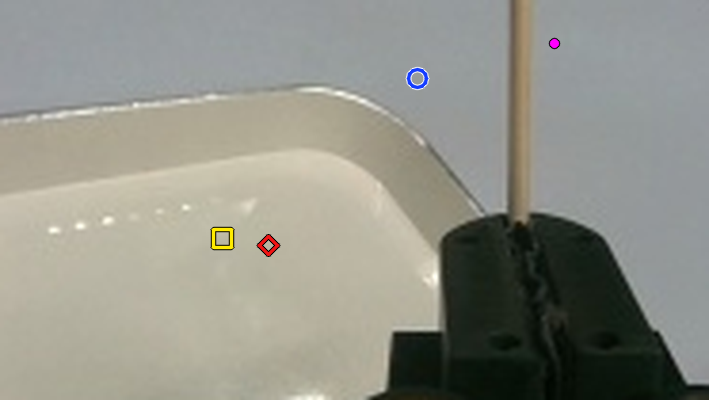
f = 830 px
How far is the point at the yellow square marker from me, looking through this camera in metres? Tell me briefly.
The camera is 0.212 m from the point at the yellow square marker.
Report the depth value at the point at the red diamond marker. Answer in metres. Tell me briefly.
Its depth is about 0.216 m.
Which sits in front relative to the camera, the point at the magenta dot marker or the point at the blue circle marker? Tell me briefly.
The point at the blue circle marker is the nearer one.
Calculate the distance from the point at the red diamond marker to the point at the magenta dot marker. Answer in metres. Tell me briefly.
0.195 m or so.
